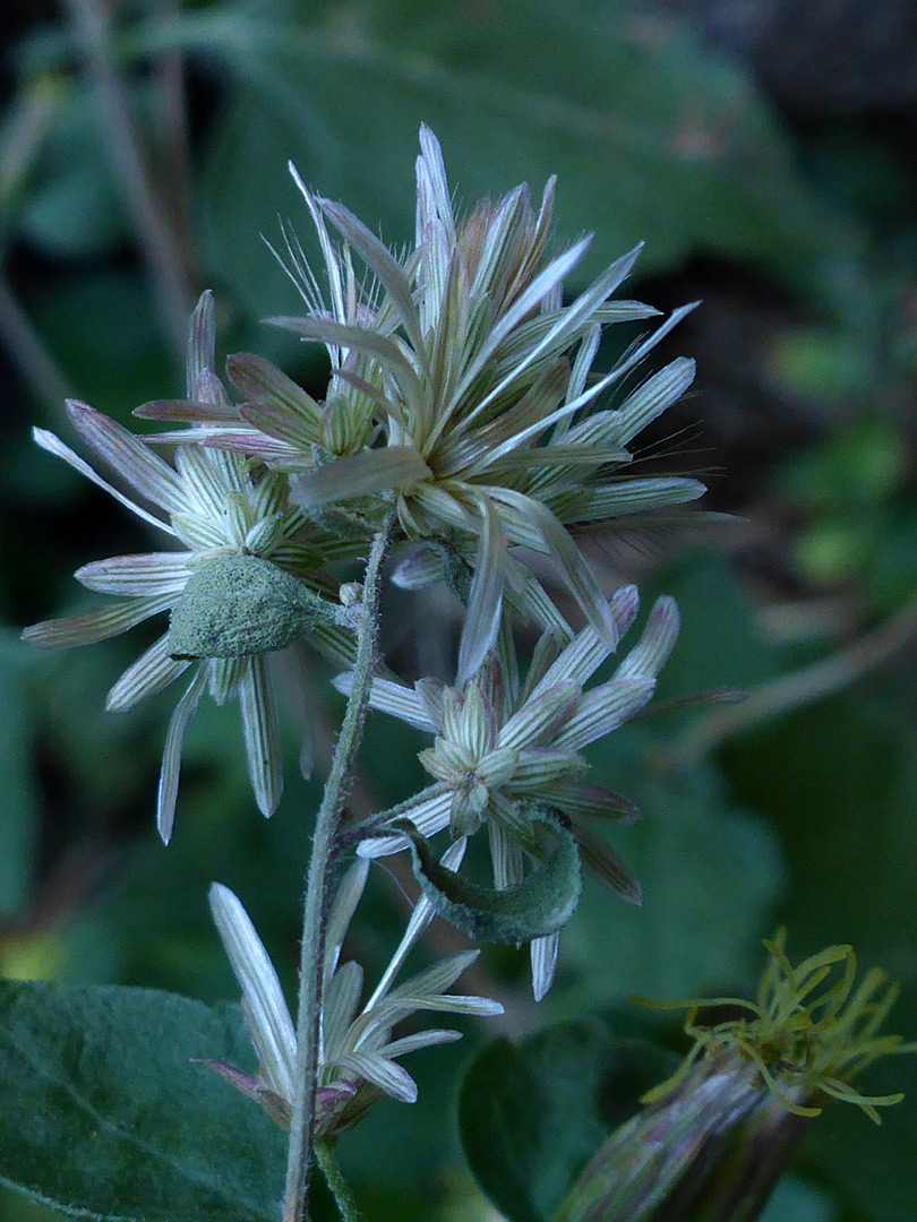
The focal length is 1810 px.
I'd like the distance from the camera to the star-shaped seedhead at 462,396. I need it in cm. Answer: 8.3
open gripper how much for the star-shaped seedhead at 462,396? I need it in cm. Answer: 2.3
